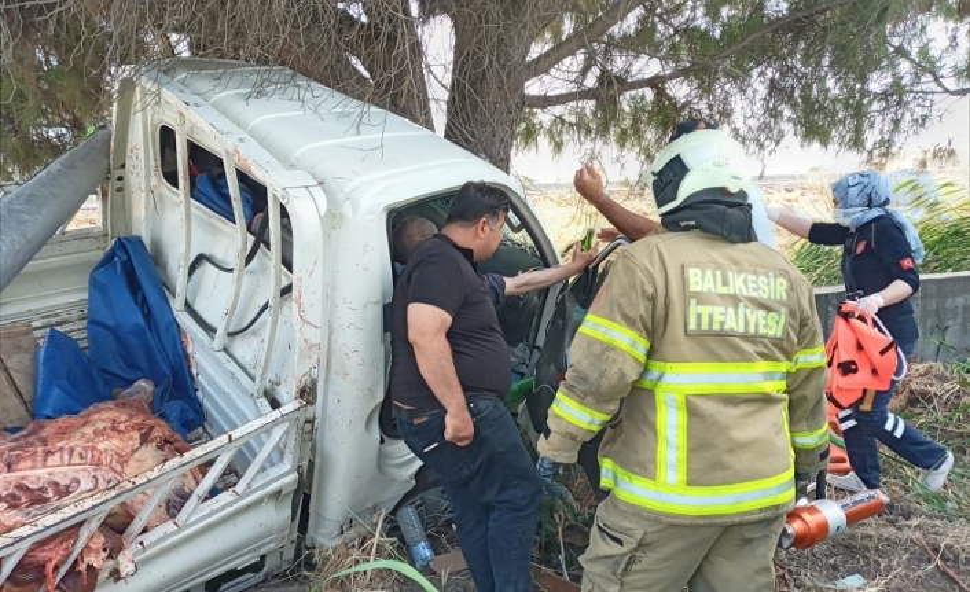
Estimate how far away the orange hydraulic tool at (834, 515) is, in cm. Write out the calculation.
Opposite edges: (778, 544), (886, 495)
Actual size across the view ≈ 37.9 cm
Size in pixels = √((886 - 778)² + (544 - 495)²) = 119 px
Focal length ≈ 820 px
Distance from the camera = focal length × actual size / size in pixels = 820 × 37.9 / 119 = 261.2 cm
